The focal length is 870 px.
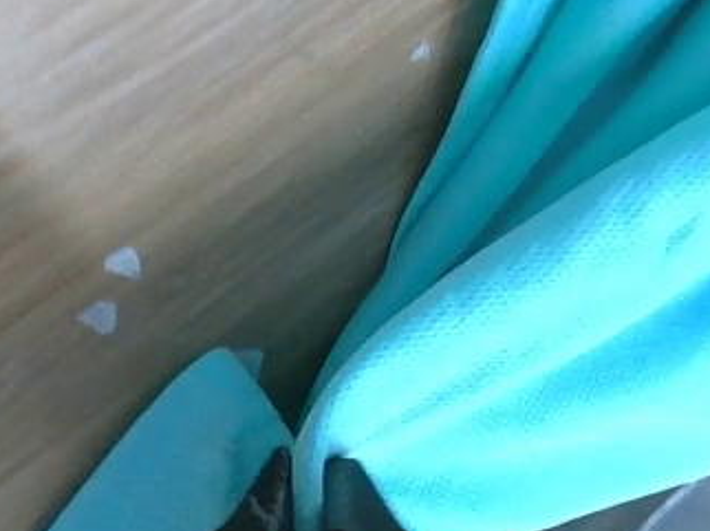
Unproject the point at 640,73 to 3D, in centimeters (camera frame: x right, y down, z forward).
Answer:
(5.8, -3.9, 18.3)

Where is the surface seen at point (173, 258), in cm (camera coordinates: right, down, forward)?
(-3.1, -0.1, 14.7)

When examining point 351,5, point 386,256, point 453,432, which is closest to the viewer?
point 351,5

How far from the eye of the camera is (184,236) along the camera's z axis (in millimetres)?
146

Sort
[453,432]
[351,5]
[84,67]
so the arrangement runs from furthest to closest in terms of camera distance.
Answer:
[453,432] > [351,5] > [84,67]

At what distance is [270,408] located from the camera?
167 mm

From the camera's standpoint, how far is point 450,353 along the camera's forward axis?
15.3 centimetres

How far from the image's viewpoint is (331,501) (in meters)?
0.114

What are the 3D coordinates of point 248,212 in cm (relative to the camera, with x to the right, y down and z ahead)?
(-1.9, -0.9, 15.4)

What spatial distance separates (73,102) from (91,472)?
0.247ft

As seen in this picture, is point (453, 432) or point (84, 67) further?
point (453, 432)

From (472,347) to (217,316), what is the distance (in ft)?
0.156

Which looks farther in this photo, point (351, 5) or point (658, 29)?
point (658, 29)

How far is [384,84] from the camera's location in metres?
0.160

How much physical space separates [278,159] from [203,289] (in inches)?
1.06

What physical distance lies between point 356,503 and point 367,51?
80 millimetres

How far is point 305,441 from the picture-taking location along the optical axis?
0.469 ft

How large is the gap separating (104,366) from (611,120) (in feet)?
0.368

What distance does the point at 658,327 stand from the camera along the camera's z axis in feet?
0.624

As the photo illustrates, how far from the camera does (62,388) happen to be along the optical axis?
0.146 m

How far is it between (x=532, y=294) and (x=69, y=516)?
9.4 cm

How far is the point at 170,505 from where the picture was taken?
15.1 centimetres

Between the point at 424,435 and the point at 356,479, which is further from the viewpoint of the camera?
the point at 424,435
